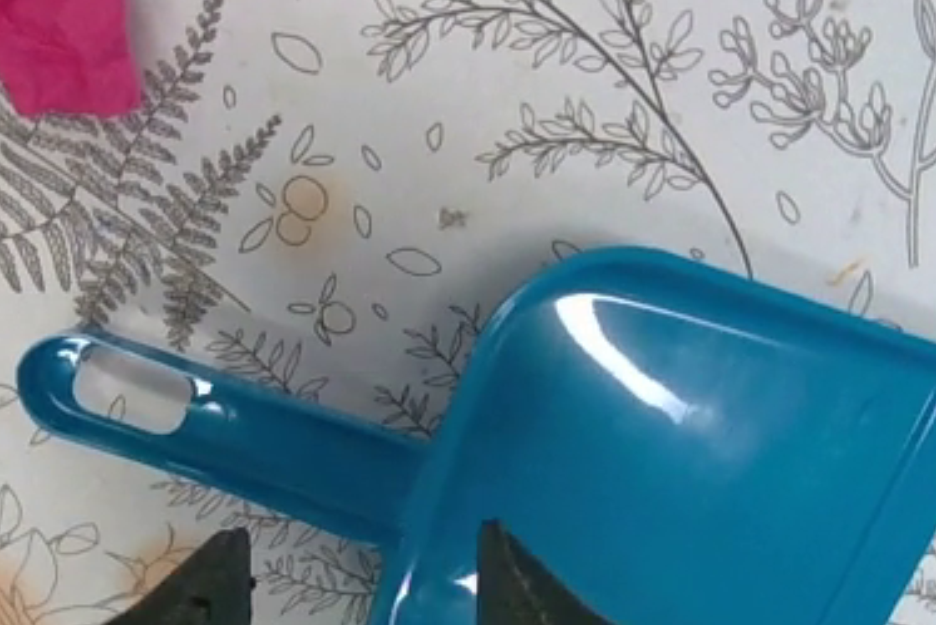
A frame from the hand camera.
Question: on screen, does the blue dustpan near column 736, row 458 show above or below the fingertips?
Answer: above

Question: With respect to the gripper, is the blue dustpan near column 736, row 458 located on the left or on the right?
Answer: right

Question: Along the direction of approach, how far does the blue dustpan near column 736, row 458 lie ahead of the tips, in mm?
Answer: 42

